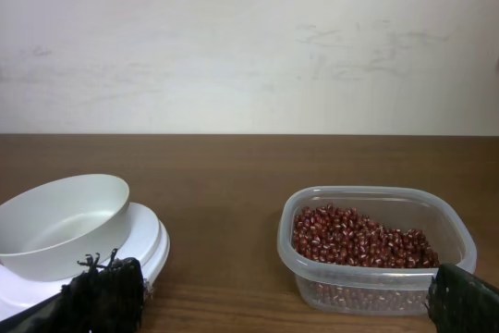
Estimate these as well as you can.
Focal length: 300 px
distance from fingertips to the white bowl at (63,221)? Reply in plain English.
It measures 13.3 inches.
